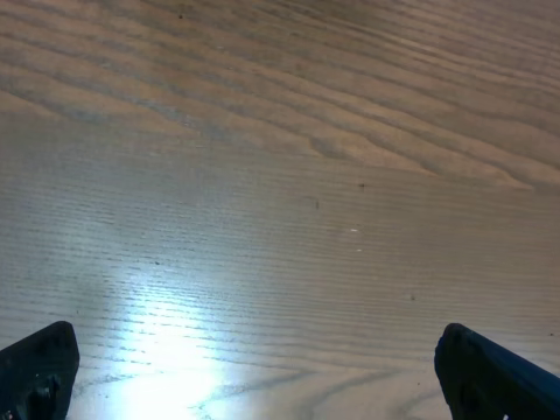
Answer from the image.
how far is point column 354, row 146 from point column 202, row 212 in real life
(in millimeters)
That's roughly 121 millimeters.
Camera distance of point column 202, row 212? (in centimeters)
26.7 centimeters.
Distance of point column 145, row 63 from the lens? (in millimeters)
235 millimeters, roughly.
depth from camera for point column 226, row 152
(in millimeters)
I'd say 261 millimeters.
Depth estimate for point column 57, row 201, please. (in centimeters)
Close to 24.1 centimeters.
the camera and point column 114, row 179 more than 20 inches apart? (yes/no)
No.
